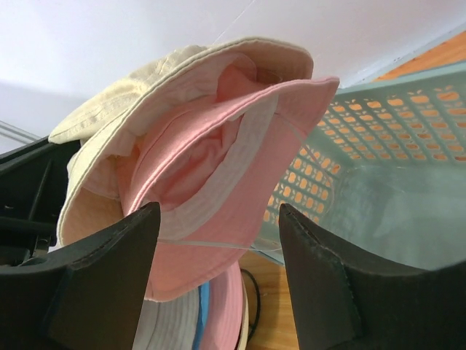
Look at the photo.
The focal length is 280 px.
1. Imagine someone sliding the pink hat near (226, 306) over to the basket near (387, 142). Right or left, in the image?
Right
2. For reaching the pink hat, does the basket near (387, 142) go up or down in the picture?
Down
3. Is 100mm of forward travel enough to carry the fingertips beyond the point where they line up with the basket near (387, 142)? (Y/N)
N
